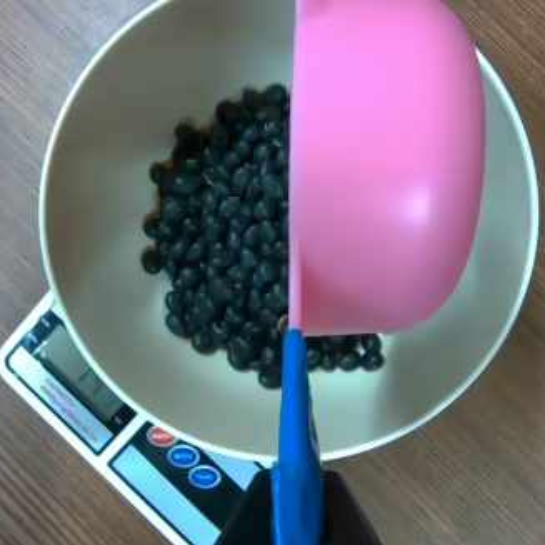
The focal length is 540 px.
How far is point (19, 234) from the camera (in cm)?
28.7
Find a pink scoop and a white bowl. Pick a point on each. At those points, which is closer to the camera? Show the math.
Pink scoop: pixel (385, 182), depth ≈ 10.7 cm
White bowl: pixel (197, 49), depth ≈ 20.8 cm
Compare the depths: 10.7 < 20.8
Closer: pink scoop
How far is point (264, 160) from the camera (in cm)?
22.3
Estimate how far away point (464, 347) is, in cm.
19.3
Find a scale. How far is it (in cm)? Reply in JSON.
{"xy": [182, 482], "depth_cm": 26.4}
